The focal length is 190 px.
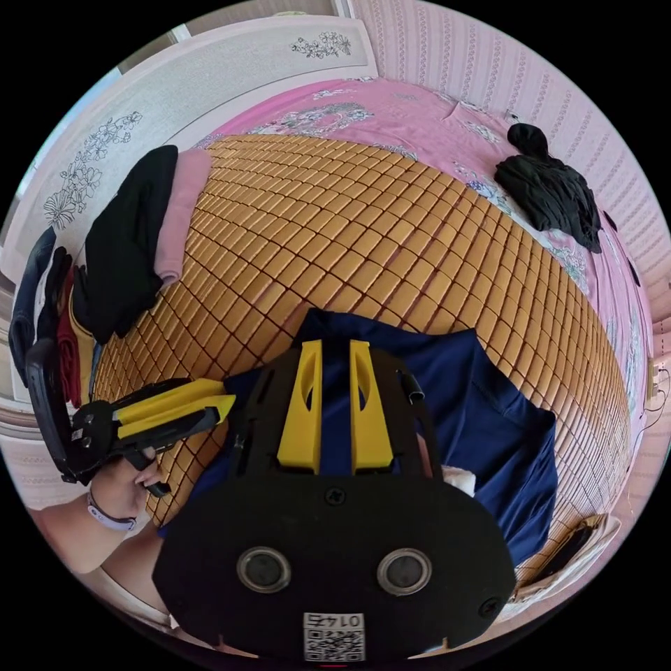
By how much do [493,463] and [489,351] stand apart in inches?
4.93

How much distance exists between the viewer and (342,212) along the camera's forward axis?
8.72 inches

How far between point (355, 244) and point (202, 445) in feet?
0.996

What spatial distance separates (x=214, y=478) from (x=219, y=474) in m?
0.011

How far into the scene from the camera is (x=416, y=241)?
20.3 cm

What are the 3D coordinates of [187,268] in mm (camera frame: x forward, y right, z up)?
(236, -224, 114)

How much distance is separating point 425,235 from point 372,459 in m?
0.246

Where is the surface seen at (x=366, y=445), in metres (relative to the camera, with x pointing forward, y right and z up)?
(0.063, 0.011, -0.036)

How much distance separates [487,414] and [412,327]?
123 mm

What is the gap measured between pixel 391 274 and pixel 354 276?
0.130 feet

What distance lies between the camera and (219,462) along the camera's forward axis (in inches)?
6.97

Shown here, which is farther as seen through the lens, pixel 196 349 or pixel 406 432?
pixel 196 349

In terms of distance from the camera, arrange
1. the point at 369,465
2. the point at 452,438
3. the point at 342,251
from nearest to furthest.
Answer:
the point at 369,465
the point at 452,438
the point at 342,251

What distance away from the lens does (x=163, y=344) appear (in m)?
0.219

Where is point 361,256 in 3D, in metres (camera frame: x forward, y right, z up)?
(0.206, 0.031, 0.096)

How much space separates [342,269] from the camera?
20.5cm

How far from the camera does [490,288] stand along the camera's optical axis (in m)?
0.185

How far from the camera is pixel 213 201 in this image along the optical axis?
0.262m

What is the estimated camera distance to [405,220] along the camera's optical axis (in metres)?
0.211

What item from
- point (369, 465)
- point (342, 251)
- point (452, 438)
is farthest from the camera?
point (342, 251)

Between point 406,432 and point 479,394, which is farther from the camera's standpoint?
point 479,394

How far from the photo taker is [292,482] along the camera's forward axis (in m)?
0.047
